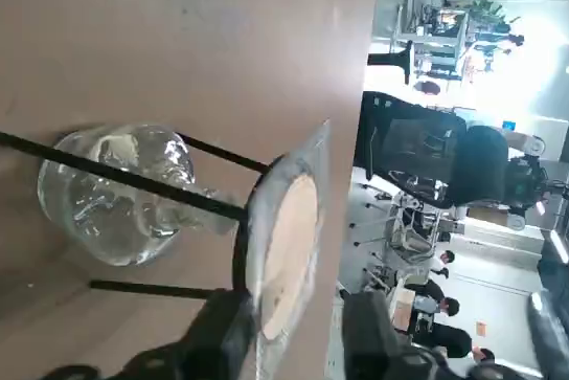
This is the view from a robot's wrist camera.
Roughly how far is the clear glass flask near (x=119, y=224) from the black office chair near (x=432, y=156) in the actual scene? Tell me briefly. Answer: Roughly 169 centimetres.
